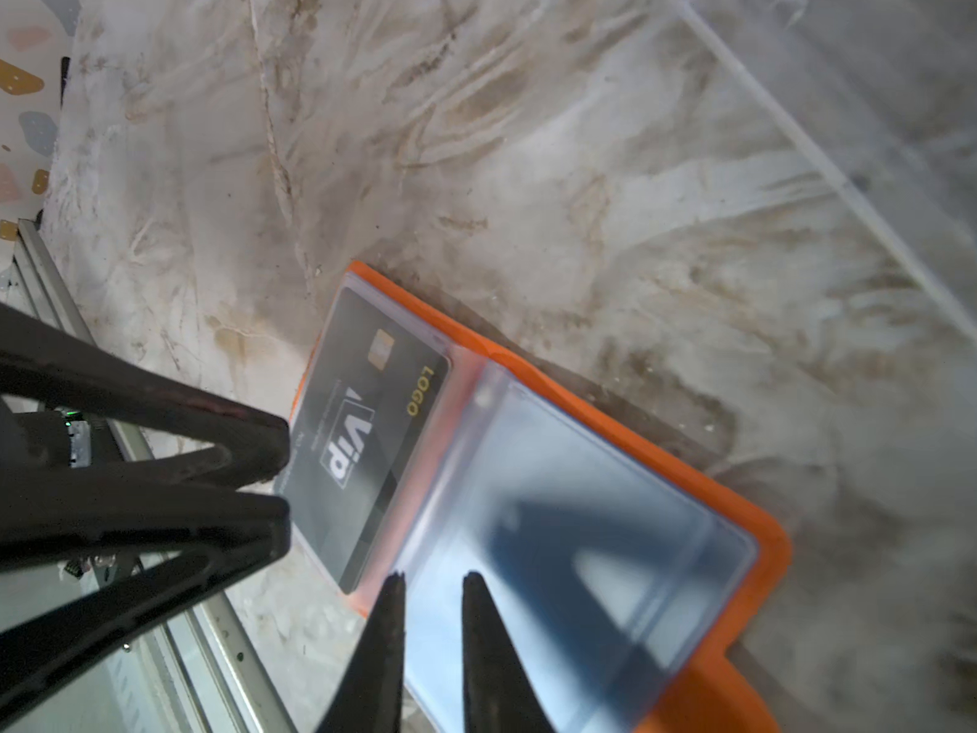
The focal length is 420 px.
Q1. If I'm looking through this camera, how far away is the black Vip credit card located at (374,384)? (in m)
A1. Close to 0.136 m.

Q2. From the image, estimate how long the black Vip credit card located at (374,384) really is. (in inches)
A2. My estimate is 3.3 in.

